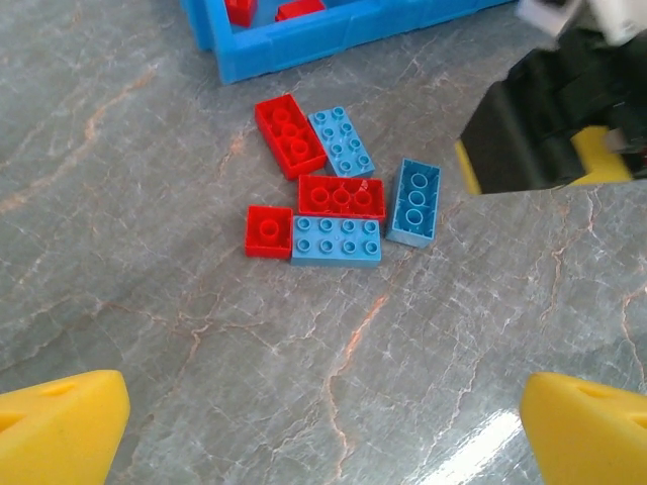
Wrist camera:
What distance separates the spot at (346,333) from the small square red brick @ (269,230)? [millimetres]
About 90 millimeters.
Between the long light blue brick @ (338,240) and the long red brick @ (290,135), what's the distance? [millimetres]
About 98 millimeters.
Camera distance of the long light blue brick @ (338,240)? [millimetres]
About 283 millimeters.
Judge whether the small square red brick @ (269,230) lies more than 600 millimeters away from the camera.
No.
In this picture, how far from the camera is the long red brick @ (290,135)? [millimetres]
About 318 millimeters.
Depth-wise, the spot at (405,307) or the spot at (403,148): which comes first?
The spot at (405,307).
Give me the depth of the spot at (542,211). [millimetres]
About 342 millimeters.
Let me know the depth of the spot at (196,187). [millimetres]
About 304 millimeters.
